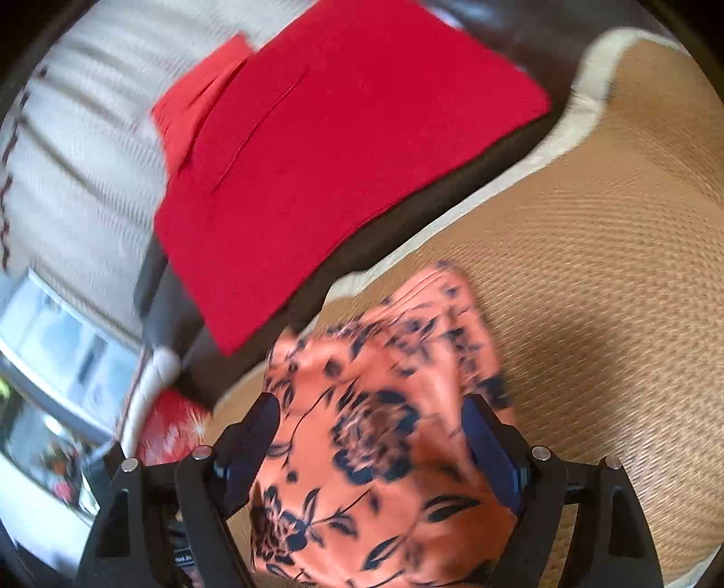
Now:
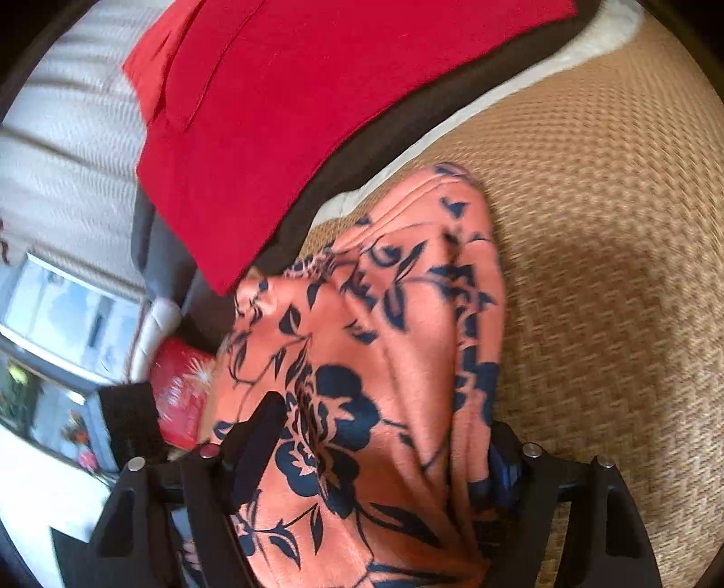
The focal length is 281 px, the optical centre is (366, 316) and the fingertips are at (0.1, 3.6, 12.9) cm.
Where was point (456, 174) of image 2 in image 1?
[451, 268]
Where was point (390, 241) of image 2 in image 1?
[412, 316]
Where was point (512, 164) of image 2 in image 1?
[489, 259]
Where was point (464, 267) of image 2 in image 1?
[460, 329]
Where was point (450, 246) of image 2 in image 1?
[452, 318]
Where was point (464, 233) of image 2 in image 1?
[458, 307]
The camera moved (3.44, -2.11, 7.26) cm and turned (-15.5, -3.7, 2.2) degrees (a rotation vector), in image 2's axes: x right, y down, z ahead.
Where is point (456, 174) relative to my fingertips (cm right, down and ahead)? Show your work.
In image 1: (451, 268)
Lens distortion: too large to triangulate
Depth ~ 16.3 cm
Right of the camera ~ 6.0 cm
Down from the camera ~ -9.5 cm
Offset = (right, down, depth) - fingertips = (6.0, -9.5, 16.3) - (0.1, 3.6, 12.9) = (5.9, -13.1, 3.4) cm
Between the fingers? no
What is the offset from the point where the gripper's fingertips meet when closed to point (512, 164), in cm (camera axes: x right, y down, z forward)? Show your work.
In image 1: (489, 259)
Lens distortion: too large to triangulate
Depth ~ 17.3 cm
Right of the camera ~ 11.3 cm
Down from the camera ~ -11.8 cm
Offset = (right, down, depth) - fingertips = (11.3, -11.8, 17.3) - (0.1, 3.6, 12.9) = (11.2, -15.4, 4.4) cm
Between the fingers? no
